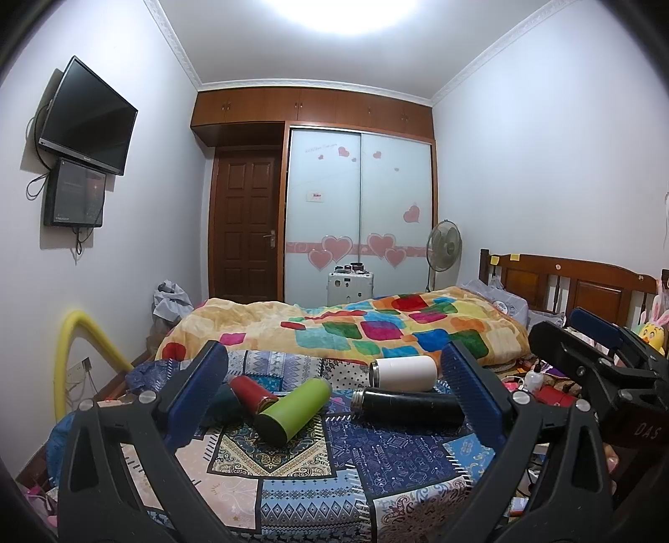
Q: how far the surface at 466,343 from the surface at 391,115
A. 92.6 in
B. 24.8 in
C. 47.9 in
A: A
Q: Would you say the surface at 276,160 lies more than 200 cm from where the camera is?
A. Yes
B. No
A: A
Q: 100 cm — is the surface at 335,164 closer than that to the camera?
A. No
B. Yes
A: A
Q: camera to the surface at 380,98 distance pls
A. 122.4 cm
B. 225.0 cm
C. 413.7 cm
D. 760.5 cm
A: B
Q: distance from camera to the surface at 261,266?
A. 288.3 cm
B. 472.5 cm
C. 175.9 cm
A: A
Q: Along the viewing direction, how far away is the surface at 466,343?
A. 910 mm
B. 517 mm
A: A
